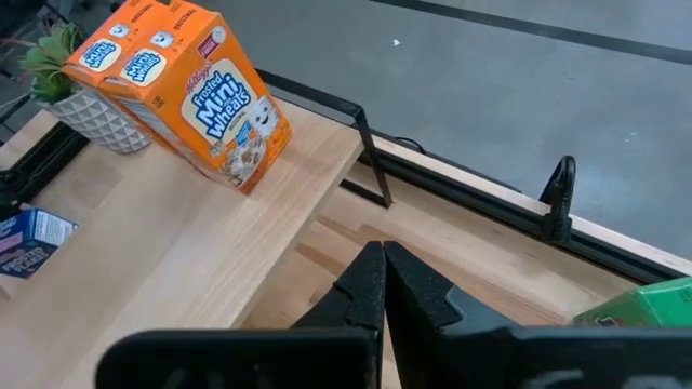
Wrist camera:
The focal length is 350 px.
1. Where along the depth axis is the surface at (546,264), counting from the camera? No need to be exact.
around 35 centimetres
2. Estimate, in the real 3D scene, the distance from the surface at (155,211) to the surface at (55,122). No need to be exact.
around 51 centimetres
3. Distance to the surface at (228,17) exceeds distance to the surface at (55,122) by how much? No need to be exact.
around 158 centimetres
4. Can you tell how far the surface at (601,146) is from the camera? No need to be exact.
around 125 centimetres
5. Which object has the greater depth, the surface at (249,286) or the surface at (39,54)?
the surface at (39,54)
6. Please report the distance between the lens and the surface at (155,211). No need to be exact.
around 31 centimetres
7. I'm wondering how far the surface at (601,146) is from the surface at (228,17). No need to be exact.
around 215 centimetres
